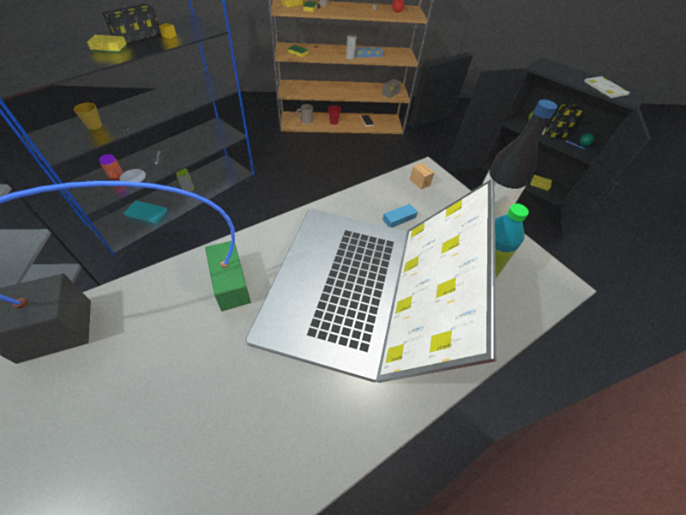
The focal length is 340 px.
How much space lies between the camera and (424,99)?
8.058 feet

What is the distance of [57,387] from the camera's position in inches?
21.09

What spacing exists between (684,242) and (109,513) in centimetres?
284.8

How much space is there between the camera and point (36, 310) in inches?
20.30

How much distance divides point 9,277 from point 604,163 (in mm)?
2492

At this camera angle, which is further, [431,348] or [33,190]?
[431,348]

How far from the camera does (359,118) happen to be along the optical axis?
2.626 meters

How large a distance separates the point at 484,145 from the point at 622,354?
4.491 feet

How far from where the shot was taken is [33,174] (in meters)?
2.034

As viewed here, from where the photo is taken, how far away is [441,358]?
18.61 inches

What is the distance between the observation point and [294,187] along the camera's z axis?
2.112m

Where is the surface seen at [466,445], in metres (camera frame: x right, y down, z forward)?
(0.464, 0.704, 1.286)

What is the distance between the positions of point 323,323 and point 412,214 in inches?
13.54

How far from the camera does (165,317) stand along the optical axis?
2.034 ft

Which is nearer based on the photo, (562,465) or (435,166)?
(562,465)

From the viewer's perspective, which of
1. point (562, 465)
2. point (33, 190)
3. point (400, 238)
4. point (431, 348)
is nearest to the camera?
point (33, 190)

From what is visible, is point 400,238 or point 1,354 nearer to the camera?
point 1,354

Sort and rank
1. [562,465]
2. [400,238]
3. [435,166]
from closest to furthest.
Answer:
[562,465] < [400,238] < [435,166]

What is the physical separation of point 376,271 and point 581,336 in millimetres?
1425

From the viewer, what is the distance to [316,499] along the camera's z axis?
46.9 cm

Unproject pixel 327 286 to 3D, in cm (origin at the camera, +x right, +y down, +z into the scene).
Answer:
(-3.1, 5.6, 66.8)

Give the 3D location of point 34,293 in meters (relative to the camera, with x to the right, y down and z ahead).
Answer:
(-0.478, 0.055, 0.533)

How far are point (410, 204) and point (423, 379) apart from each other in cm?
40.7
